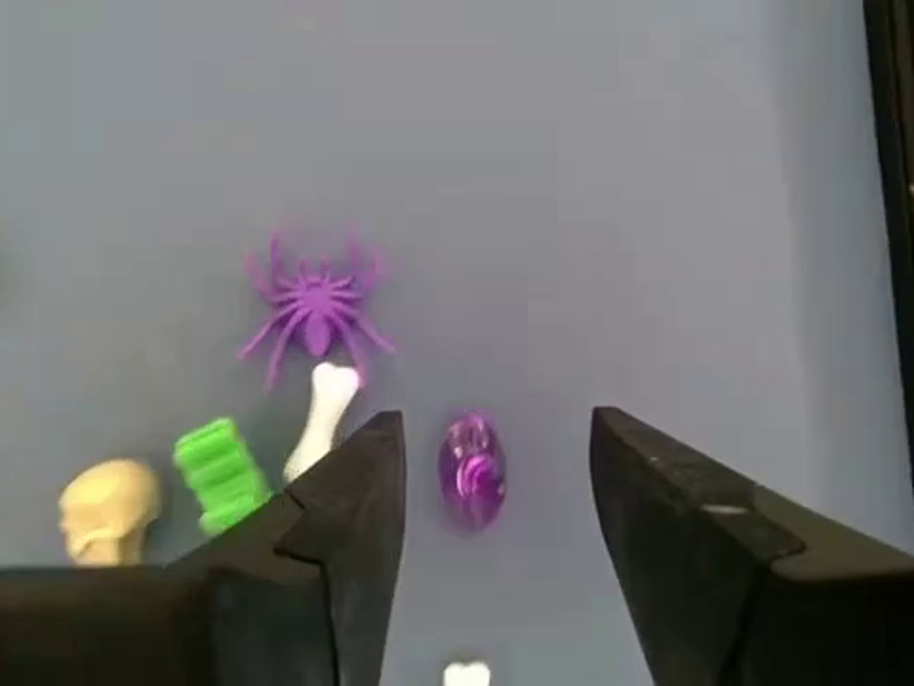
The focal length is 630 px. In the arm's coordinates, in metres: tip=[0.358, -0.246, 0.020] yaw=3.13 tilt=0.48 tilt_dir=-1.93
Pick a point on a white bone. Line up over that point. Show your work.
White bone: at (324, 418)
Where the gripper would land: (467, 440)
Error right in the picture ≈ -0.029 m
Error up in the picture ≈ 0.005 m
Picture right, in the arm's axes = (cos(yaw), sin(yaw)) = (cos(3.13), sin(3.13)) = (-1.000, 0.012)
Picture up, in the arm's axes = (-sin(yaw), cos(yaw)) = (-0.012, -1.000)
Move = error right × picture right + error up × picture up = -0.029 × (-1.000, 0.012) + 0.005 × (-0.012, -1.000) = (0.029, -0.005) m
New position = tip + move = (0.358, -0.246) + (0.029, -0.005) = (0.387, -0.251) m
Distance to move = √(0.029² + (-0.005)²) = 0.029 m
Lined up to begin with (within 0.02 m)? 0.029 ≥ 0.02, so no
